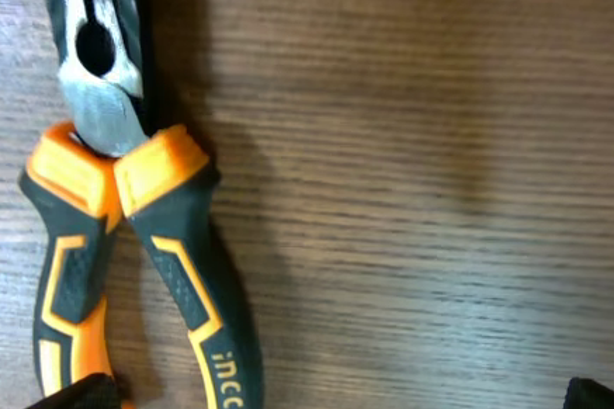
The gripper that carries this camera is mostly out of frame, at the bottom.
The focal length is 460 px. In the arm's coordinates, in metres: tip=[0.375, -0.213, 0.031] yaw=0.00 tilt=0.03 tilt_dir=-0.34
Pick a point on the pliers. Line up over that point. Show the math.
Pliers: pixel (114, 169)
Where the gripper would land: (338, 289)
Gap right in the picture ≈ -0.050 m
Gap up in the picture ≈ 0.042 m
Picture right, in the arm's axes = (cos(yaw), sin(yaw)) = (cos(0.00), sin(0.00)) = (1.000, 0.000)
Picture up, in the arm's axes = (-sin(yaw), cos(yaw)) = (0.000, 1.000)
Move = gap right · picture right + gap up · picture up = -0.050 · (1.000, 0.000) + 0.042 · (0.000, 1.000) = (-0.050, 0.042) m
Goal = tip + move = (0.375, -0.213) + (-0.050, 0.042) = (0.325, -0.171) m
Length of the move = √((-0.050)² + 0.042²) = 0.065 m
Lined up before moving (within 0.02 m)? 0.065 ≥ 0.02, so no
